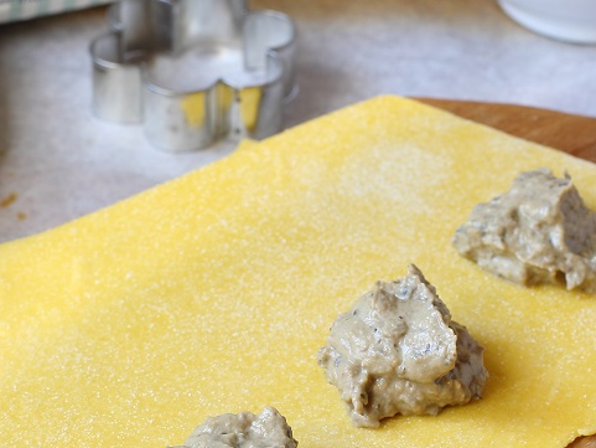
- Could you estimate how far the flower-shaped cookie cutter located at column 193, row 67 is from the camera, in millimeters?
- 591 mm
